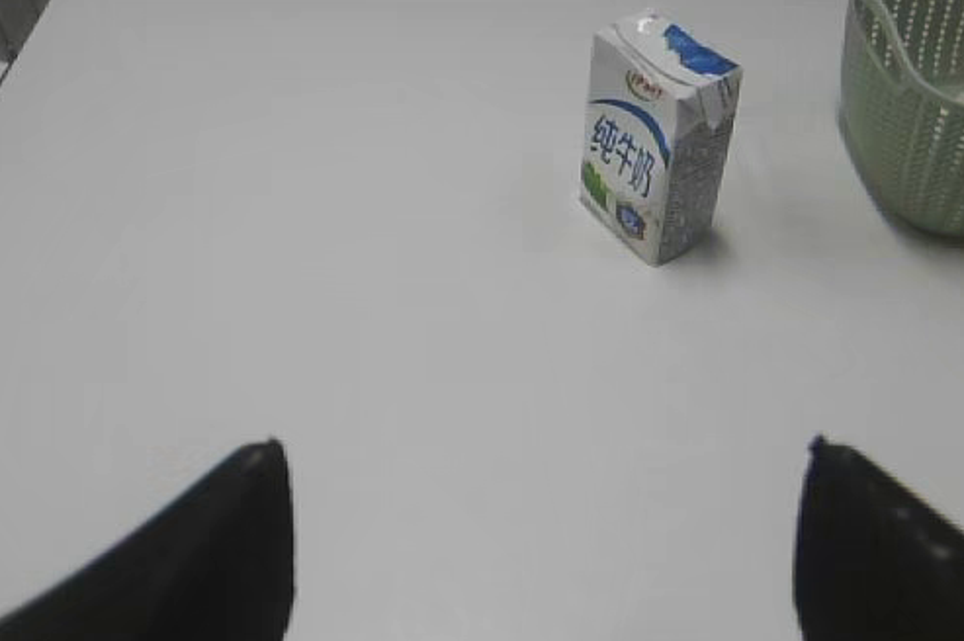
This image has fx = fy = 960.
> Distance of the milk carton at (663,92) from the gripper fingertips in cm? Return JSON.
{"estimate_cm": 33.4}
